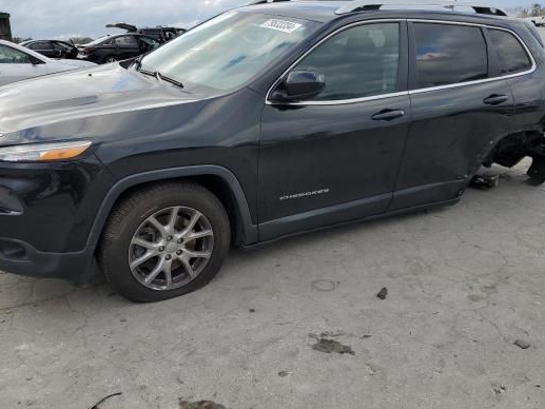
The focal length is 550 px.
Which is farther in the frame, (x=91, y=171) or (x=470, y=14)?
(x=470, y=14)

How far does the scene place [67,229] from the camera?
291 centimetres

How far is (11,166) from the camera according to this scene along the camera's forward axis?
2.75 meters

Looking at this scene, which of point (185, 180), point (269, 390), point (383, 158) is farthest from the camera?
point (383, 158)

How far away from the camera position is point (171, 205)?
3.16 m

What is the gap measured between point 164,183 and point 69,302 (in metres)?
0.97

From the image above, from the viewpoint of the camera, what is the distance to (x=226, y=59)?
3759 millimetres

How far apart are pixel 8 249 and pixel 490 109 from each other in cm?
366

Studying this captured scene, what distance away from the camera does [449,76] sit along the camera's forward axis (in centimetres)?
427

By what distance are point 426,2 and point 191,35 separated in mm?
1870

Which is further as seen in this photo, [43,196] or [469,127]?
[469,127]

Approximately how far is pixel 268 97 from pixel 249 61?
1.25 feet

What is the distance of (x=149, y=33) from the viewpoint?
66.9 feet

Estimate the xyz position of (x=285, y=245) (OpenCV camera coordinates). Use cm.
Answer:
(9, 31, 419)

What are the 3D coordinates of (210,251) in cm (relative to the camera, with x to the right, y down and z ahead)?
(-39, 29, 343)

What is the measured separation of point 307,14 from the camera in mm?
3845

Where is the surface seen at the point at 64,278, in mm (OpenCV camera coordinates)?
(-1171, 419, 3056)

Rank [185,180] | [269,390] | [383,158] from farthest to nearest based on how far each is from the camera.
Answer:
1. [383,158]
2. [185,180]
3. [269,390]

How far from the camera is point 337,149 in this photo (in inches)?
146

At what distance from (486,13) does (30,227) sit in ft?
13.0

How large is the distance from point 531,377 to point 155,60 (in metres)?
3.29

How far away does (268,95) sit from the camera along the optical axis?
3.39 meters

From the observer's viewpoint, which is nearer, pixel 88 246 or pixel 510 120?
pixel 88 246
